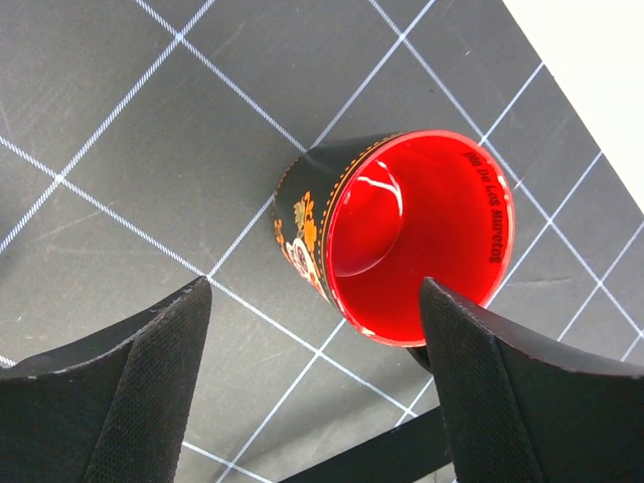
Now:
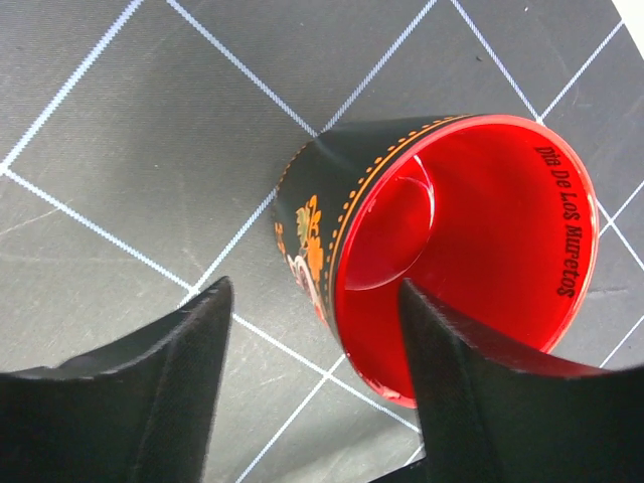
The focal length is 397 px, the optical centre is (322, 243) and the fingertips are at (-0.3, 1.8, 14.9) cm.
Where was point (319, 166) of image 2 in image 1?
[309, 172]
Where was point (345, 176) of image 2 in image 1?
[329, 177]
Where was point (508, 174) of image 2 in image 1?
[451, 174]
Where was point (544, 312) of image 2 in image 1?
[481, 276]
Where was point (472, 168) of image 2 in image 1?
[426, 172]
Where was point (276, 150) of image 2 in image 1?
[274, 163]
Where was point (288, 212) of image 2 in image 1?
[285, 210]
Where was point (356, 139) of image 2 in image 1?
[336, 151]
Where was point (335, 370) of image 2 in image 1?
[325, 348]
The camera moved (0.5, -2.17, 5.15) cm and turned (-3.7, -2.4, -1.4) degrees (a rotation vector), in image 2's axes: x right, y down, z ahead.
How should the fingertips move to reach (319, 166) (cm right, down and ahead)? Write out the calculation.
In image 1: (309, 172)
Lens distortion: small
Without the rotation = (309, 172) rotated by (3.7, 2.4, 1.4) degrees = (328, 145)
Disparity in y = 145 - 166 = -21 px
Pixels from centre = 145 - 243 = -98 px
Depth = (focal length * move down - pixels from centre * move ahead) / disparity = (397 * (-2.17) - (-98) * 5.15) / (-21) = (-861.49 - (-504.7)) / (-21) = -356.79 / (-21) = 17.0 cm
Right of the camera = (x - centre x) * depth / focal length = (319 - 322) * 17.0 / 397 = -0.1 cm
Down from the camera = (y - centre y) * depth / focal length = (166 - 243) * 17.0 / 397 = -3.3 cm
Offset = (right, down, depth) - fingertips = (-0.1, -3.3, 17.0) - (-0.3, 1.8, 14.9) = (0.2, -5.1, 2.1) cm
Between the fingers? no
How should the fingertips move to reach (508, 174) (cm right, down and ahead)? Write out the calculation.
In image 1: (451, 174)
Lens distortion: small
Without the rotation = (451, 174) rotated by (3.7, 2.4, 1.4) degrees = (474, 150)
Disparity in x = 474 - 508 = -34 px
Pixels from centre = 474 - 322 = 152 px
Depth = (focal length * move right - pixels from centre * move ahead) / disparity = (397 * 0.5 - 152 * 5.15) / (-34) = (198.5 - 782.8) / (-34) = -584.3 / (-34) = 17.2 cm
Right of the camera = (x - centre x) * depth / focal length = (508 - 322) * 17.2 / 397 = 8.1 cm
Down from the camera = (y - centre y) * depth / focal length = (174 - 243) * 17.2 / 397 = -3.0 cm
Offset = (right, down, depth) - fingertips = (8.1, -3.0, 17.2) - (-0.3, 1.8, 14.9) = (8.4, -4.8, 2.3) cm
Between the fingers? no
